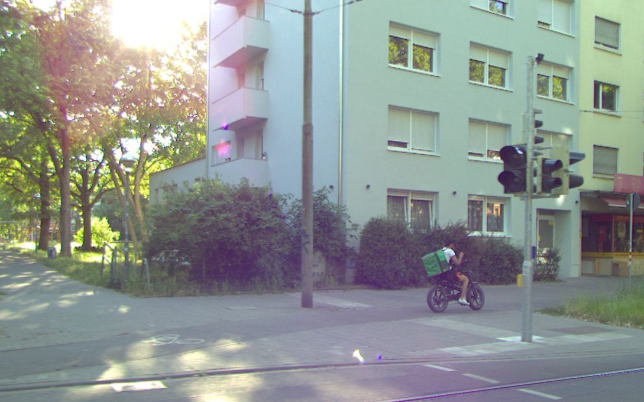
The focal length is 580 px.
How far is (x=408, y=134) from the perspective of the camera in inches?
841

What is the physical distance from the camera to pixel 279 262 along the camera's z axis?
18148mm

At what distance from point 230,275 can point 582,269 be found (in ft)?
57.3

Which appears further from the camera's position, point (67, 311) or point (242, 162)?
point (242, 162)

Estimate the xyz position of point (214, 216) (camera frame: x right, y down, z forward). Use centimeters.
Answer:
(-299, 41, 1599)

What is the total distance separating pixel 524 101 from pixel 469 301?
518 centimetres

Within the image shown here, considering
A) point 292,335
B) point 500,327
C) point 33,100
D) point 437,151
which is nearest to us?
point 292,335

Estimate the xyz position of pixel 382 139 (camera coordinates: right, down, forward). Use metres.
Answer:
(2.06, -2.04, 20.41)

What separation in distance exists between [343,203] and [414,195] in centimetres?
343

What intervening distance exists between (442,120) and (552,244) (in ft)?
21.2

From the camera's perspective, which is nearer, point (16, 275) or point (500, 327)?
point (500, 327)

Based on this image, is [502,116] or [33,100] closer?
[502,116]

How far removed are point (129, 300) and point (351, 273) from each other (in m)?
7.91

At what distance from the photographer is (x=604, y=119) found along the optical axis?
27.6 metres

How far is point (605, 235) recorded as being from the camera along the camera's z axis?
28.8m

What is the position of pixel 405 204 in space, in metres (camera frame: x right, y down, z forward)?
(3.01, 0.13, 21.23)

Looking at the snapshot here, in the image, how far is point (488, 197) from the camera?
23472 millimetres

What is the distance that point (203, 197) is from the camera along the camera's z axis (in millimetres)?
16744

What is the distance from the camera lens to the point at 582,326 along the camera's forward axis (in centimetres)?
1089

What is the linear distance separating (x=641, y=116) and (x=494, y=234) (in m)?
11.7

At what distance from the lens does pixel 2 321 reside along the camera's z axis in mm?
9743

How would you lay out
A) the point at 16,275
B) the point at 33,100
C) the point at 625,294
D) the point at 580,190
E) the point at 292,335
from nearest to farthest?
the point at 292,335 → the point at 625,294 → the point at 16,275 → the point at 580,190 → the point at 33,100

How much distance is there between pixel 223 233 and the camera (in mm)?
15936
